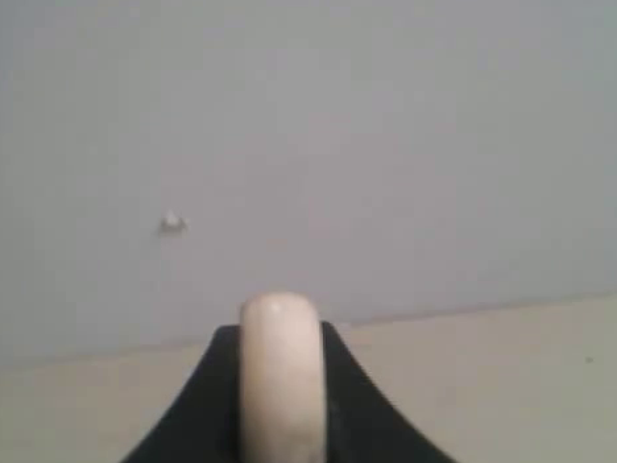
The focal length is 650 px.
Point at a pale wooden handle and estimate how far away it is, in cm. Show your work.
Position in the image: (282, 363)
Opposite edges: (240, 412), (324, 412)
Apparent span = 324 - 240 = 84 px
Physical span: about 1.2 cm
Distance from the camera = focal length * physical span / apparent span = 650 * 1.2 / 84 = 9.3 cm
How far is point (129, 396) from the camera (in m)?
0.539
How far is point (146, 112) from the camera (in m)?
0.467
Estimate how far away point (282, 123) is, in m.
0.443
